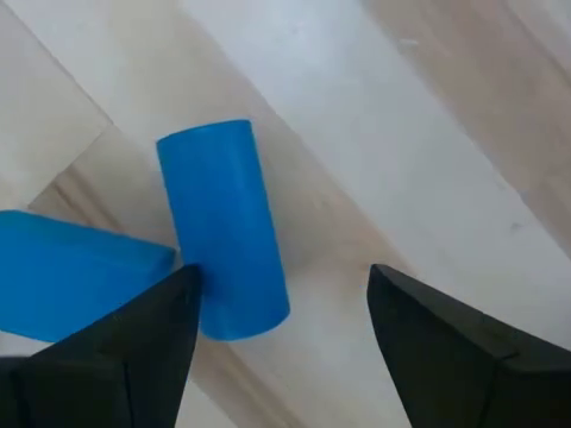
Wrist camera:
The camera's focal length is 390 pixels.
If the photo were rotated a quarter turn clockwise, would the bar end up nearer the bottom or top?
top
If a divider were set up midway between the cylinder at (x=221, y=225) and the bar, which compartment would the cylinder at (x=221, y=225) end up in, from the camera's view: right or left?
right
